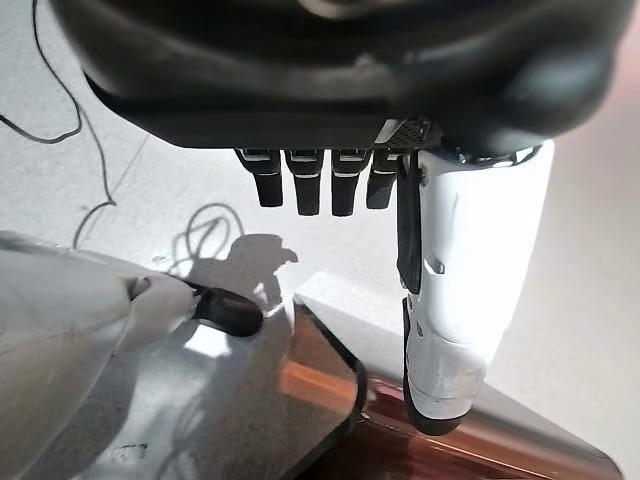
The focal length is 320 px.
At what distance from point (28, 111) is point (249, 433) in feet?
2.036

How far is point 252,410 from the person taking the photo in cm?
51.6

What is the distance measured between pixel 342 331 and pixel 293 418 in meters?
0.159

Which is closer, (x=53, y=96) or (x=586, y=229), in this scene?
(x=53, y=96)

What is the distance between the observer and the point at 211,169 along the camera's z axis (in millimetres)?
578

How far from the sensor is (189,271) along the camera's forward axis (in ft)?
1.749

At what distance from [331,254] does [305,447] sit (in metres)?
0.321

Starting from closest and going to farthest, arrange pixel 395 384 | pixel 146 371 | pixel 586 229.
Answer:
pixel 395 384 → pixel 146 371 → pixel 586 229

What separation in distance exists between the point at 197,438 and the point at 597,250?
3.185 ft

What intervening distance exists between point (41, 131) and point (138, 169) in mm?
154

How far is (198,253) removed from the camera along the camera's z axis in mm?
542

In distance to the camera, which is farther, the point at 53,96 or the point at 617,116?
the point at 617,116

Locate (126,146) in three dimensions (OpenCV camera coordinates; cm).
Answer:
(-34.2, -15.1, 54.2)

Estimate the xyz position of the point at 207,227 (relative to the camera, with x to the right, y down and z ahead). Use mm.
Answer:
(-212, -16, 555)

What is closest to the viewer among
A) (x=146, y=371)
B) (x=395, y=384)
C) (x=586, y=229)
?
(x=395, y=384)

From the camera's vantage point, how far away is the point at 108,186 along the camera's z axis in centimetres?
52.2

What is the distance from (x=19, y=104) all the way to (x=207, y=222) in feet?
1.132

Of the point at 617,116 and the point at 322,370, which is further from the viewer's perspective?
the point at 617,116

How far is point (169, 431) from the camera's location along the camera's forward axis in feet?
1.561

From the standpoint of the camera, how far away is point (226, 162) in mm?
589

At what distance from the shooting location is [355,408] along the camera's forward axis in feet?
0.675

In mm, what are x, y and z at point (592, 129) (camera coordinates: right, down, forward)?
(735, -303, 915)

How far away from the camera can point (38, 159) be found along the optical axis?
504 millimetres
